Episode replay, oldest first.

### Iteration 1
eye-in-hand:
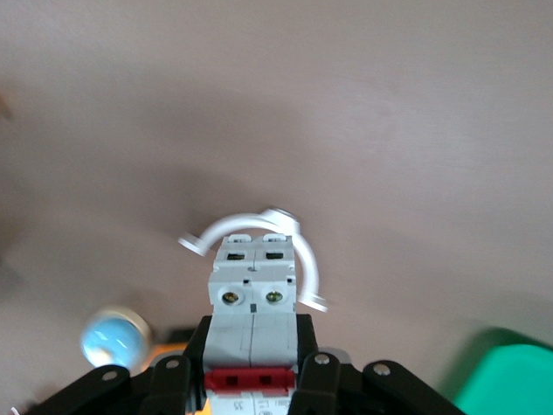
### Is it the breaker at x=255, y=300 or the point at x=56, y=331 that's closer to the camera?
breaker at x=255, y=300

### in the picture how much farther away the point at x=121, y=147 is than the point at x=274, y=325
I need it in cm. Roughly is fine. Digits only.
19


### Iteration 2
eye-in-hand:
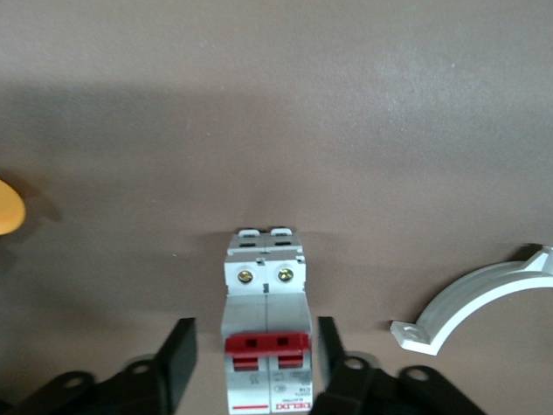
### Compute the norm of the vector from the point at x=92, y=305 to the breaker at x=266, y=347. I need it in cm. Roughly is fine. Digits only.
13

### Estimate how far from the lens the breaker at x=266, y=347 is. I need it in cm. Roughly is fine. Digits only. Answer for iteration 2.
13

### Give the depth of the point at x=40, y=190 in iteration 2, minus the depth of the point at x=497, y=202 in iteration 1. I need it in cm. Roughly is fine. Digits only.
-14

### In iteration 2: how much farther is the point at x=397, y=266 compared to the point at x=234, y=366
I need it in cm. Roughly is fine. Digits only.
7

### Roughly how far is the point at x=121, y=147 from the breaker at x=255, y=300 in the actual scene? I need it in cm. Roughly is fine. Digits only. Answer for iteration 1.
25

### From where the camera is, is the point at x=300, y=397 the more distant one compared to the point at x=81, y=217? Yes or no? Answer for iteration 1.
No.

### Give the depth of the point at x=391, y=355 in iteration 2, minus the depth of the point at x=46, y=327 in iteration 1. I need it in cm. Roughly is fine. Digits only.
-17

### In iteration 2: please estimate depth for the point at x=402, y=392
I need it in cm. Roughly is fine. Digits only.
10

